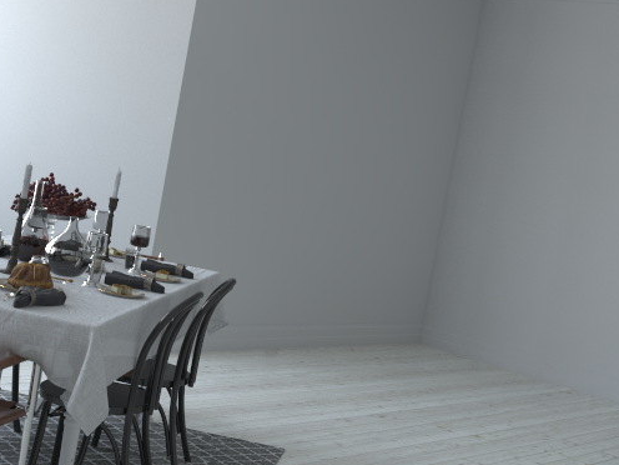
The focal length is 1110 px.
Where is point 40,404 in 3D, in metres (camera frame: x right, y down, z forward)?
(-1.36, 0.87, 5.67)

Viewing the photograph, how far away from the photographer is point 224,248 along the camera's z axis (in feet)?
25.7

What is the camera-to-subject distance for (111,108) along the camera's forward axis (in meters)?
7.17

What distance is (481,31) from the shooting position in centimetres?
977

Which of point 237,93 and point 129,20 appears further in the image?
point 237,93

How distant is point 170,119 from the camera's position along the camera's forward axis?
725cm

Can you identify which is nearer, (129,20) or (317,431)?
(317,431)

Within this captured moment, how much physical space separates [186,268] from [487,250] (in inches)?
182

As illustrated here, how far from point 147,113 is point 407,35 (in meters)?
2.71

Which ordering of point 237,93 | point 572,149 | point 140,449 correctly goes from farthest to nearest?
point 572,149 > point 237,93 > point 140,449

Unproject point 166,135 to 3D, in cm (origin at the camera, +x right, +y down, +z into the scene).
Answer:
(-93, -63, 726)

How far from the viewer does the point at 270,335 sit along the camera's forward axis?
837 cm

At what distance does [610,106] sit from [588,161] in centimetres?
48

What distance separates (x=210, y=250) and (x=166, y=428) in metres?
3.04

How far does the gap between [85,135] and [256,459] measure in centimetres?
272

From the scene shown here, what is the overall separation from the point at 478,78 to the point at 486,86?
0.39ft

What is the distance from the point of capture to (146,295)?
14.5ft

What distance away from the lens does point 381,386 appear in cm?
771

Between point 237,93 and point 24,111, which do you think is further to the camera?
point 237,93

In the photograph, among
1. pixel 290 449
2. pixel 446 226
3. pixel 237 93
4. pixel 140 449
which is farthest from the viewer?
pixel 446 226

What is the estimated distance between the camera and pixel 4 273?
171 inches

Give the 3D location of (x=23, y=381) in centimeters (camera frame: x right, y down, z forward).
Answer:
(-156, 81, 613)

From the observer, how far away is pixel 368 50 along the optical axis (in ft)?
28.4
